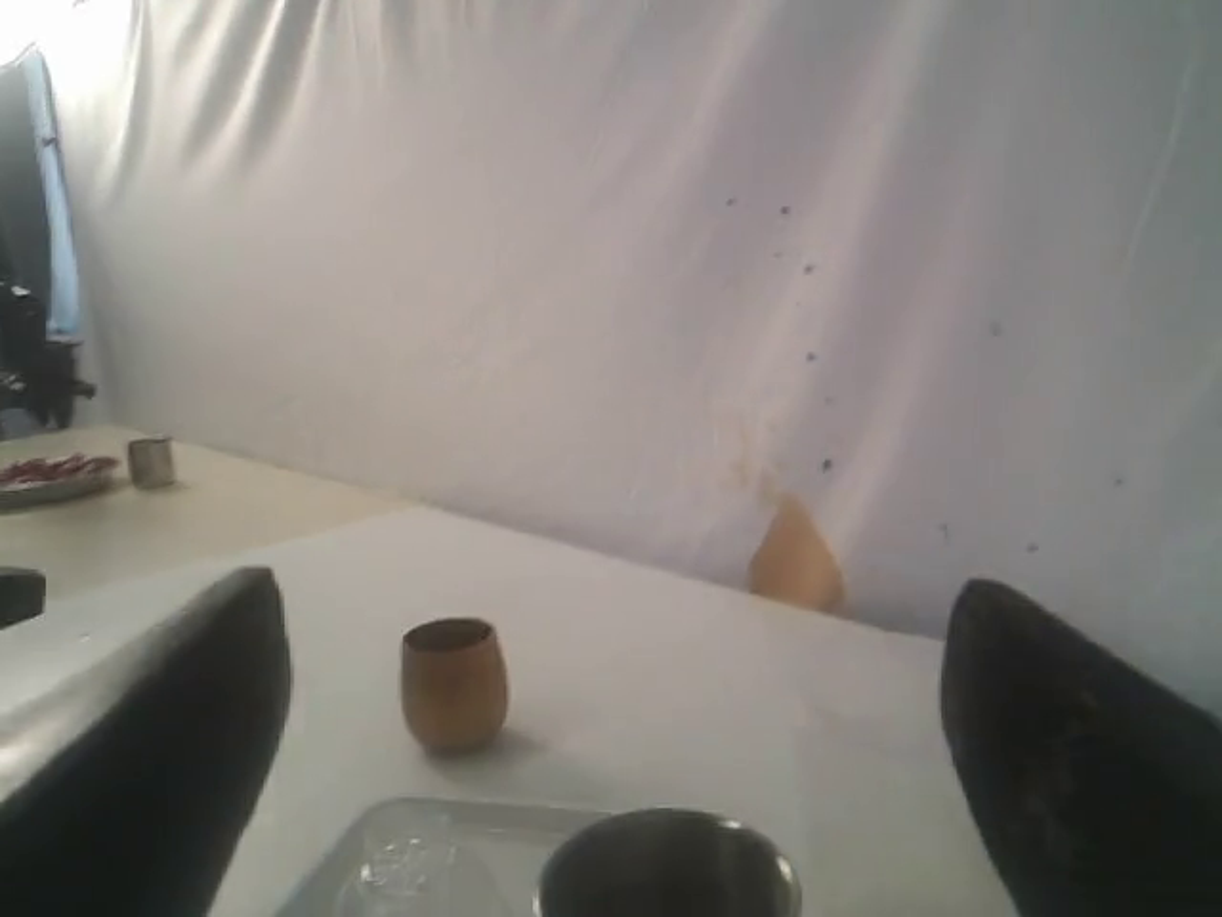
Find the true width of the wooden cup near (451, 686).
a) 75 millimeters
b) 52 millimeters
a)
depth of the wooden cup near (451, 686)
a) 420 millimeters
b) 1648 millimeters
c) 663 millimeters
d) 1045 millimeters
c)
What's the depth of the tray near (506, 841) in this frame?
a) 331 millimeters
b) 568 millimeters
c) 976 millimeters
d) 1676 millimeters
b)
